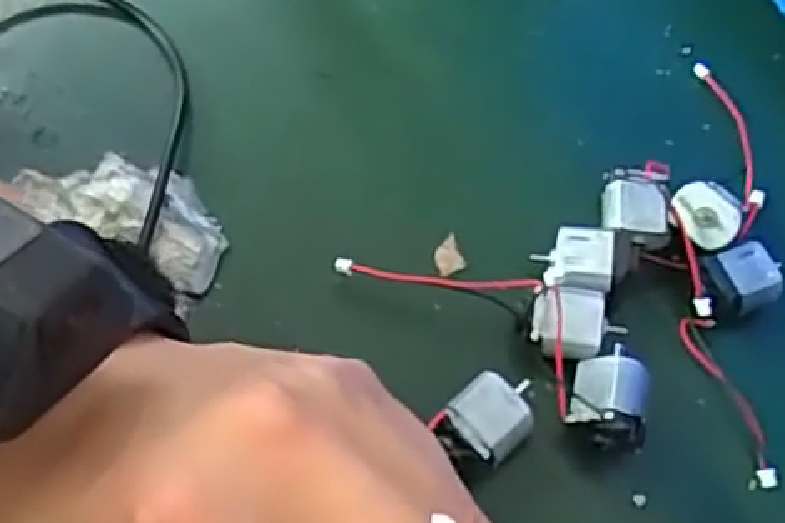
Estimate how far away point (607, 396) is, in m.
0.254
